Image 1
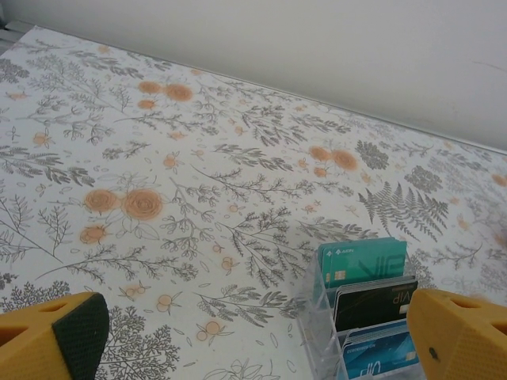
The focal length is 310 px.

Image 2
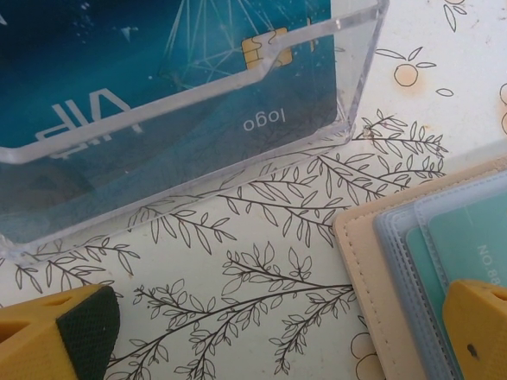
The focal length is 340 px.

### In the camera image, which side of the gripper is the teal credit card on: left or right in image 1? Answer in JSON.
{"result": "right"}

